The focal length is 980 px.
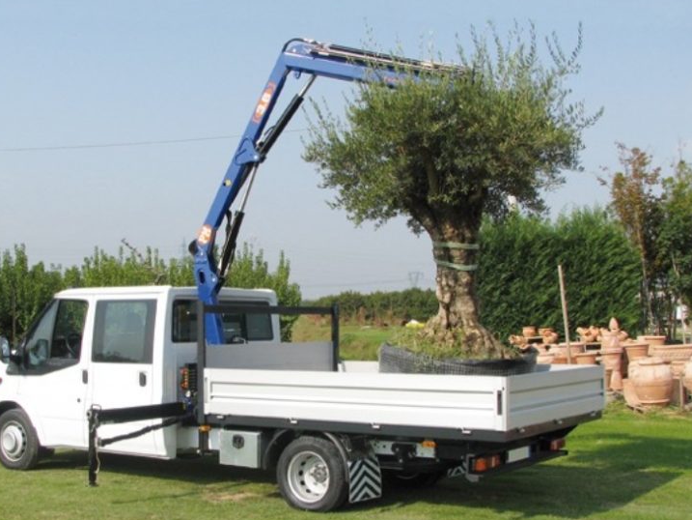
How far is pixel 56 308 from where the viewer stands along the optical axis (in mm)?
10492

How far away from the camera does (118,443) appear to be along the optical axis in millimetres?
9954

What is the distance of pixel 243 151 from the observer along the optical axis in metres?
12.0

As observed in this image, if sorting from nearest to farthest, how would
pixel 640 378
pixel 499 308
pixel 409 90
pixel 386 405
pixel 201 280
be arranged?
pixel 386 405 < pixel 409 90 < pixel 201 280 < pixel 640 378 < pixel 499 308

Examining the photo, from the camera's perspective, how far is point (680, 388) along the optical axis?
53.6 feet

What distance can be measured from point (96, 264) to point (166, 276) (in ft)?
6.84

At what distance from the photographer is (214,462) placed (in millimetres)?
11336

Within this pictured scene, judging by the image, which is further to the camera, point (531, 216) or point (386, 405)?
point (531, 216)

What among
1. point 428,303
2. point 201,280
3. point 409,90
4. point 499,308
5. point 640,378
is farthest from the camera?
point 428,303

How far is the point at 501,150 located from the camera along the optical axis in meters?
9.36

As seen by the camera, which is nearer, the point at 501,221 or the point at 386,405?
the point at 386,405

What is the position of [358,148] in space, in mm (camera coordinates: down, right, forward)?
(-1121, 125, 9874)

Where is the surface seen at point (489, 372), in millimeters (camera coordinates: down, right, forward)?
(984, 1257, 8644)

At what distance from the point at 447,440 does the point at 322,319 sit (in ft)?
42.9

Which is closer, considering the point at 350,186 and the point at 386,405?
the point at 386,405

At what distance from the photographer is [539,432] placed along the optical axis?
7936 mm

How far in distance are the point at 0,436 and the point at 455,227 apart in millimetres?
5648

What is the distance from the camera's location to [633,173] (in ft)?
80.1

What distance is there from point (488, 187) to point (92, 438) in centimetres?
455

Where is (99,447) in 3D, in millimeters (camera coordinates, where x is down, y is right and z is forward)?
(1874, -2469, 9721)

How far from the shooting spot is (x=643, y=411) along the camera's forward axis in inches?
645

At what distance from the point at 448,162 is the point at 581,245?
50.8 ft

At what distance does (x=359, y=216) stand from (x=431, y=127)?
130 cm
